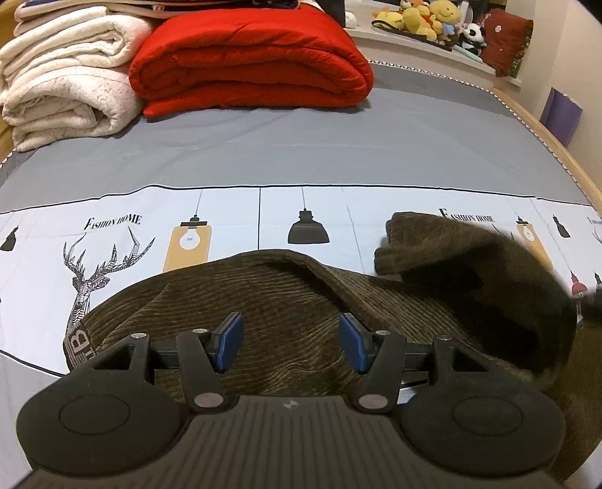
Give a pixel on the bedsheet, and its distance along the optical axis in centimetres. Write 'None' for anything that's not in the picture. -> 112,233, 37.4 cm
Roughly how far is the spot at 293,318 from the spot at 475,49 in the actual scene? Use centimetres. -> 154.7
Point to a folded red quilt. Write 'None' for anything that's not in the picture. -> 248,56
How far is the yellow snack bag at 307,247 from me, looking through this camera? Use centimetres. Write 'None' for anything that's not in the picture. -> None
